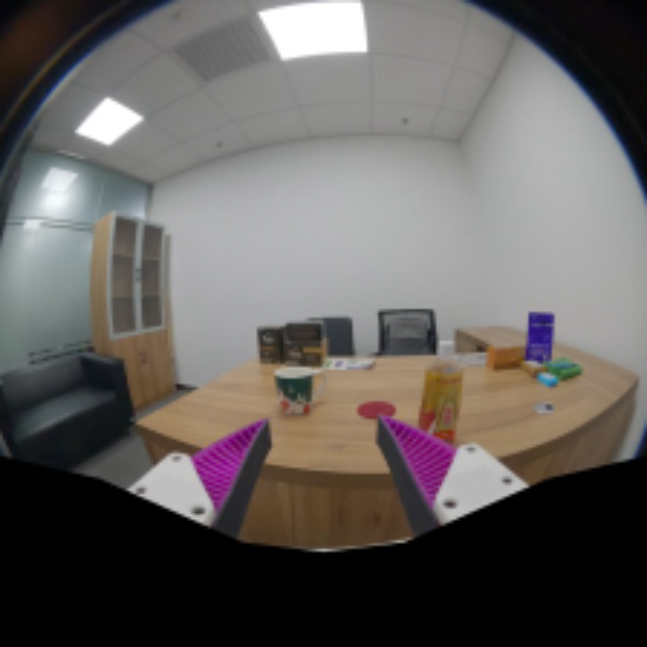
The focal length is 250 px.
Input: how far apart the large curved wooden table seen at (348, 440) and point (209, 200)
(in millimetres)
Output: around 2612 mm
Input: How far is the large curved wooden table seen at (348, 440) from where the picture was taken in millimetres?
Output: around 425 mm
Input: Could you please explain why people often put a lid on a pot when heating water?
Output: A lid keeps the heat in, so the water boils faster.
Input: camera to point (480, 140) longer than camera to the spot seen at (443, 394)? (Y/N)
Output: Y
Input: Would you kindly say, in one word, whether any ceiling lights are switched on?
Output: Yes
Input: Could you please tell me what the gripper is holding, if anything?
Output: Nothing at all
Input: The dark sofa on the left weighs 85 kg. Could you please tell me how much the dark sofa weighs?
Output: The dark sofa weighs 85 kg.
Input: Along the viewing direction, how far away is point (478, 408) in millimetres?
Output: around 477 mm
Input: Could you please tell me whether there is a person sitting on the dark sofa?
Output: No, it's empty.
